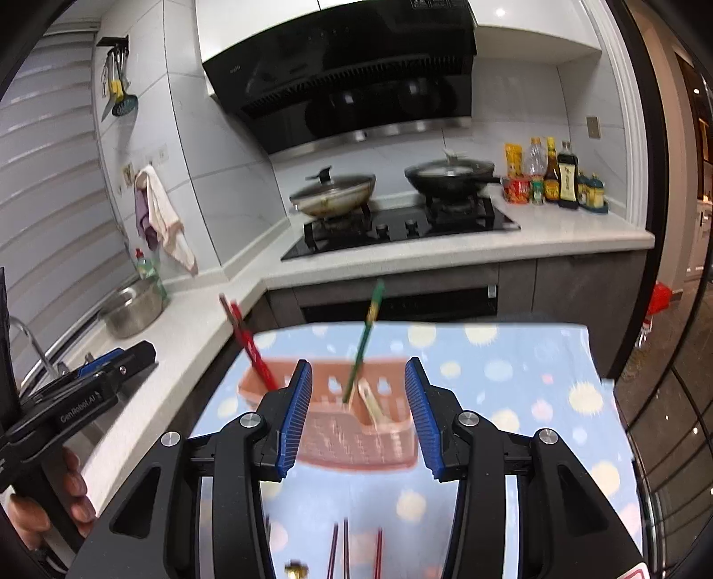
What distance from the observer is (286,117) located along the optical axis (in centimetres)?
91.0

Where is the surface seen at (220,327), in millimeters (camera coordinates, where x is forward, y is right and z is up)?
(591, -323, -65)

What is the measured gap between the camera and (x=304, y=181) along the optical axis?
1.200 metres

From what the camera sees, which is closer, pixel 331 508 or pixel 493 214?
pixel 331 508

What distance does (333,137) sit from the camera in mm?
1015

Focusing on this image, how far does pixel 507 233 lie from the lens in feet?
2.302

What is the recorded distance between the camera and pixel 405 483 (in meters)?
0.279

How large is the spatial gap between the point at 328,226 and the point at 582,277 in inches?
35.11

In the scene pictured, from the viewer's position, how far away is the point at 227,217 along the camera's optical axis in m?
0.848

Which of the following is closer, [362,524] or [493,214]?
[362,524]

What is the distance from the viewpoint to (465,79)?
2.334 feet

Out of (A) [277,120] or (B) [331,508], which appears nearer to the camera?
(B) [331,508]

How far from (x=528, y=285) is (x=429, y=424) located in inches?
30.55

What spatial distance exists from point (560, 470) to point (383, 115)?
116.3 centimetres

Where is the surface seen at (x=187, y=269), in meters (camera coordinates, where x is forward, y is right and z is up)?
(0.817, -0.586, 0.103)

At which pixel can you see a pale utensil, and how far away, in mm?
[372,403], 301 mm

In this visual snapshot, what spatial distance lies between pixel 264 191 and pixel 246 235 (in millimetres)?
268

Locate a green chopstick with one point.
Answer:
(363, 345)

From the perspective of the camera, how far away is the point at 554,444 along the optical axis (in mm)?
59
